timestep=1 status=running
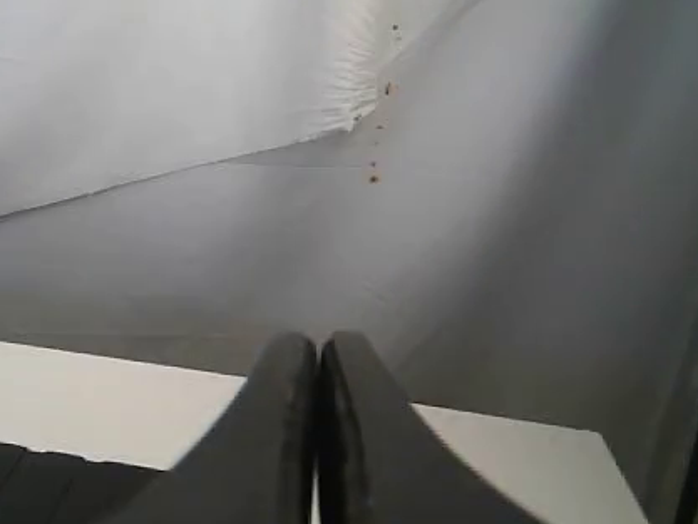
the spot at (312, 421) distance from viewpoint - 10 cm
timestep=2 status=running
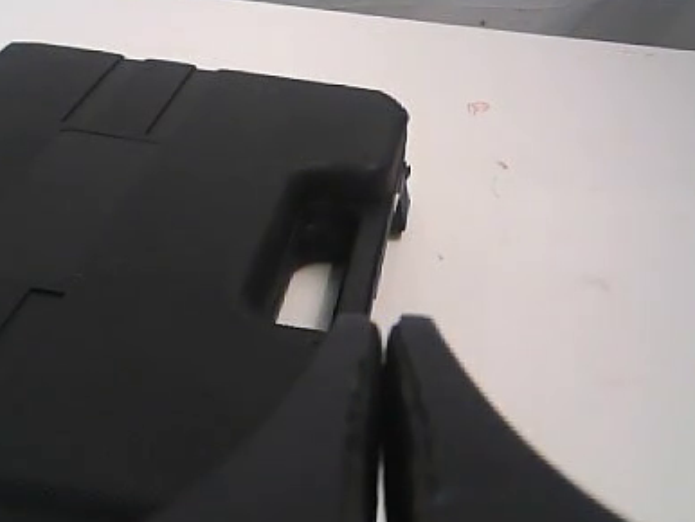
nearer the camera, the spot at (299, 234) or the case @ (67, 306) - The case @ (67, 306)
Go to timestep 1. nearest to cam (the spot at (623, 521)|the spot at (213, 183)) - The spot at (623, 521)
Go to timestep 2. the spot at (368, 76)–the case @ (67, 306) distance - 34 cm
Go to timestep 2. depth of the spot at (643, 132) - 56 cm
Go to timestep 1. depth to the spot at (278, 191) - 103 cm
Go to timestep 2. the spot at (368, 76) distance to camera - 59 cm
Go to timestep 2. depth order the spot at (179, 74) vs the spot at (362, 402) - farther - The spot at (179, 74)
